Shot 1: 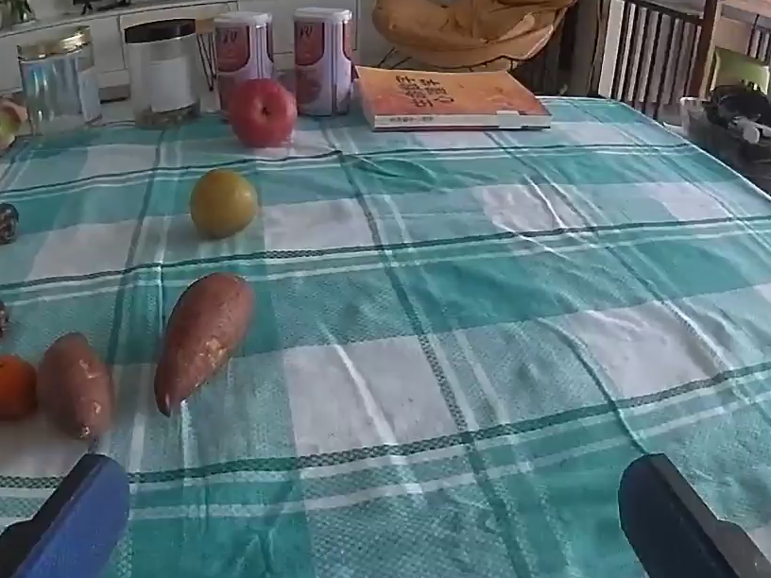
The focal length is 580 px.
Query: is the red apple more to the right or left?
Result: left
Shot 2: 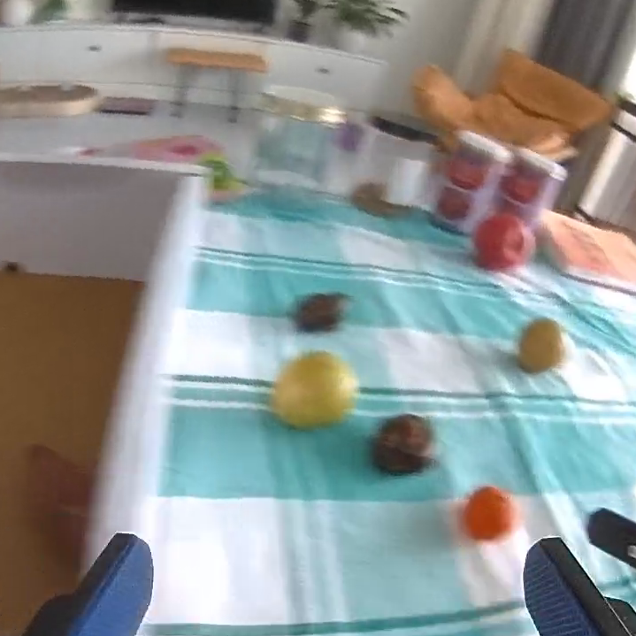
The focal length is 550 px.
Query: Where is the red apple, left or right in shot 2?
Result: right
